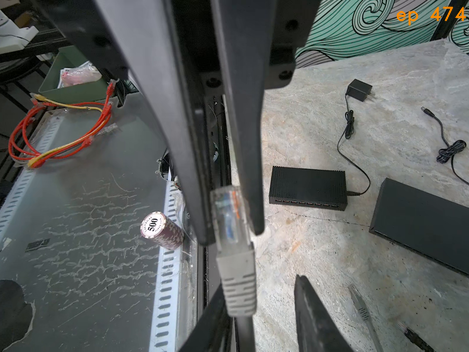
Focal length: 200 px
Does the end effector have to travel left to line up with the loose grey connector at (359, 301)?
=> no
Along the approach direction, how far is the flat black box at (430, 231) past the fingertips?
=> around 175 millimeters
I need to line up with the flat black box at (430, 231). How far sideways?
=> 266 millimeters to the right
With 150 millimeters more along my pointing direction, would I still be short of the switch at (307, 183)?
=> yes
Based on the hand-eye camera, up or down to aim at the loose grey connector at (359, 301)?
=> down
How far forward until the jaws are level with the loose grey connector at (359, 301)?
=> around 119 millimeters
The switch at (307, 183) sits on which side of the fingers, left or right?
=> right
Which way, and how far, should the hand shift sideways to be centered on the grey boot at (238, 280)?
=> 8 millimeters to the left
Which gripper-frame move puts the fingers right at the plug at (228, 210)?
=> 11 millimeters to the left / 47 millimeters up / 7 millimeters back
